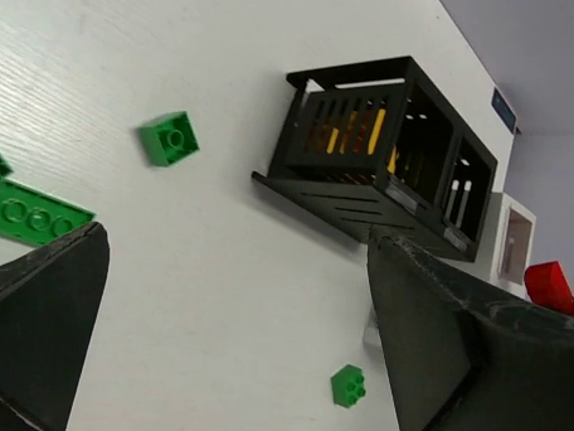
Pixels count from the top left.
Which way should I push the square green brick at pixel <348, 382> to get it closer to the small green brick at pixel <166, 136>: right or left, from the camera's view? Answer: left
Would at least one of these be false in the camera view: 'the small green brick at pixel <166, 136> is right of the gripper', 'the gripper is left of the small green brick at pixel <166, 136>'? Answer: yes
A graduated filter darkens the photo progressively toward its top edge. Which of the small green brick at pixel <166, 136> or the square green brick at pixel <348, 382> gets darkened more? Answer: the small green brick
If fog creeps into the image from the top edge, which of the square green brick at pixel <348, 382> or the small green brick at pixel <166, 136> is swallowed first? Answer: the small green brick
